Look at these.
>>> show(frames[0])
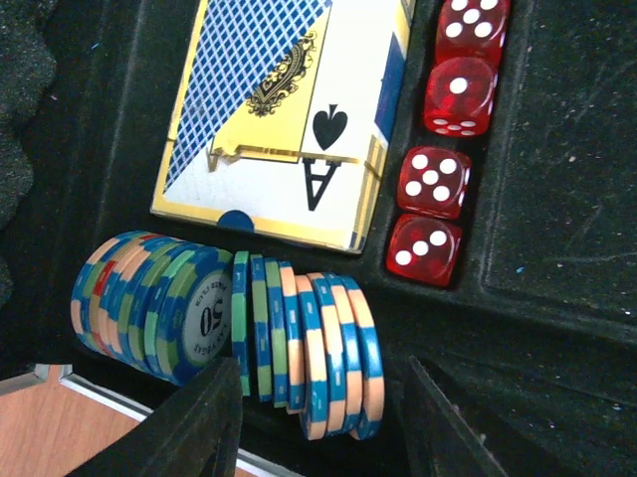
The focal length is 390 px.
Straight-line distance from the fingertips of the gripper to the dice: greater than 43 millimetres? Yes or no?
Yes.
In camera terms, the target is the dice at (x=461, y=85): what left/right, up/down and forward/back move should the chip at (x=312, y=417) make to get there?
37 millimetres to the right / 76 millimetres up / 14 millimetres forward.
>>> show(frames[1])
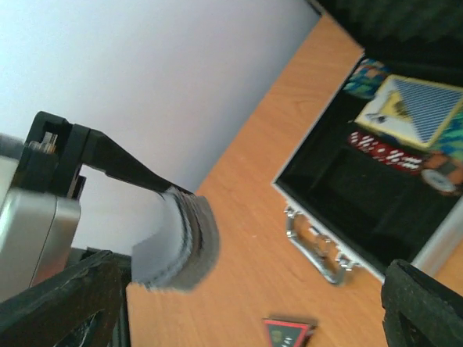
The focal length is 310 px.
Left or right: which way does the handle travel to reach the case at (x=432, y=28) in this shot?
Right.
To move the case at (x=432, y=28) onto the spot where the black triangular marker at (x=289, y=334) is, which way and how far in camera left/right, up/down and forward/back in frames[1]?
127 millimetres to the left / 298 millimetres down / 30 millimetres forward.
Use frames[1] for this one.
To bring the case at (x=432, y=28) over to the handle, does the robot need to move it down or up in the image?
Down.
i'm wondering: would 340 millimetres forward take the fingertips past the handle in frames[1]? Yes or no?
Yes.
